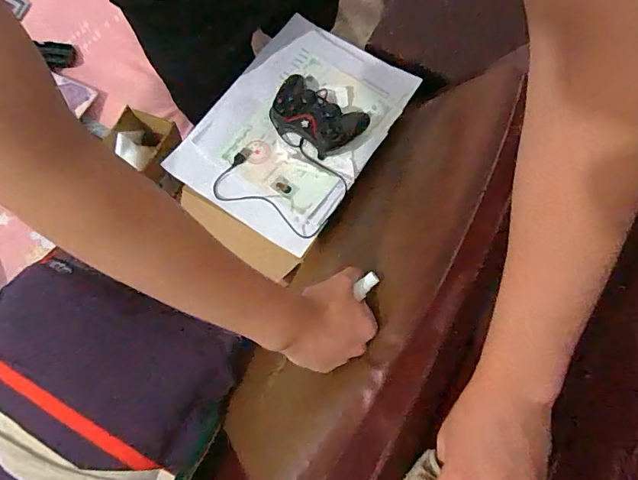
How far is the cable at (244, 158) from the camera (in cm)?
65.5
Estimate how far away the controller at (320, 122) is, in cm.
67.5
